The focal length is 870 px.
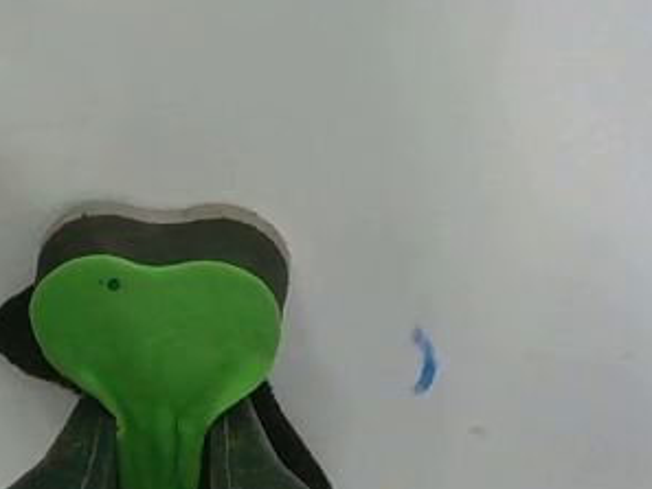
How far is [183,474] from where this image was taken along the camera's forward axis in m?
0.123

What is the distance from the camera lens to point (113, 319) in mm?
118

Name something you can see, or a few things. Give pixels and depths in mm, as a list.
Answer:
- green heart-shaped eraser [156,343]: 119 mm

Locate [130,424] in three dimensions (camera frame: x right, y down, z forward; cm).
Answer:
(-2.8, 2.6, 12.2)

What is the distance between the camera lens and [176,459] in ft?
0.407

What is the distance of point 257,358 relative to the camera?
122 mm

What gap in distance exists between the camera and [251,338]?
12.1 cm

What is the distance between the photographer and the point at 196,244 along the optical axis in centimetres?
12.5

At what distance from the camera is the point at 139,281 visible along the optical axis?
0.117m

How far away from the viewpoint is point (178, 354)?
0.393 ft
